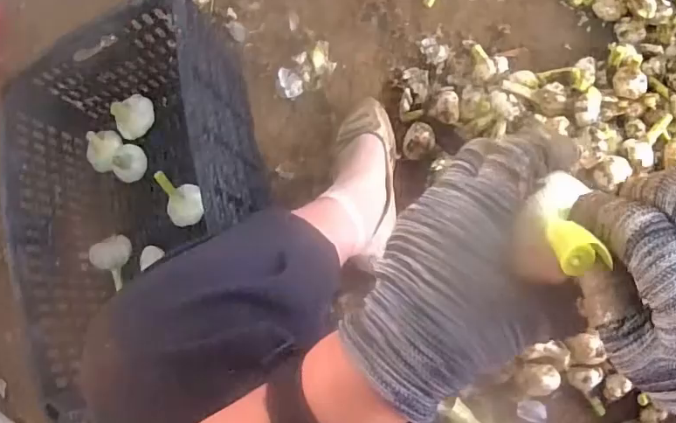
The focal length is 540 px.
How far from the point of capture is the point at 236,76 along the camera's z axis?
730 mm

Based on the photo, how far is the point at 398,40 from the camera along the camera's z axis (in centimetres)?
72.3

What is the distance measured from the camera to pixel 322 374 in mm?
222

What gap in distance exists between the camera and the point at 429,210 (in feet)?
0.72

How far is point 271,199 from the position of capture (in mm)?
701

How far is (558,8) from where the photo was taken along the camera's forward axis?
2.267ft
